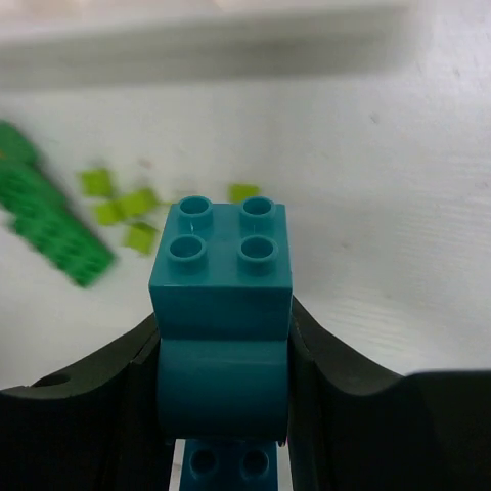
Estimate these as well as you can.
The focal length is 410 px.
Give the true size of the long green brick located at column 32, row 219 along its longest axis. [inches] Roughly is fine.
Maybe 2 inches.
